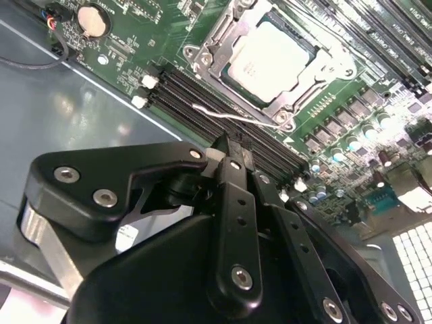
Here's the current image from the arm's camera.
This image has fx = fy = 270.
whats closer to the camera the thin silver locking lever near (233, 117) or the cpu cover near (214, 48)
The cpu cover is closer to the camera.
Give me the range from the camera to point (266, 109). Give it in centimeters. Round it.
20 centimeters.
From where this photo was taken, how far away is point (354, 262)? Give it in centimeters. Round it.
It's about 9 centimeters away.
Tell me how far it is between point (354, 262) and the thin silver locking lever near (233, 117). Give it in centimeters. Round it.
About 14 centimeters, straight-line.
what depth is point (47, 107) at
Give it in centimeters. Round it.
That's 17 centimeters.
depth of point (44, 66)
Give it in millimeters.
Approximately 185 millimeters.
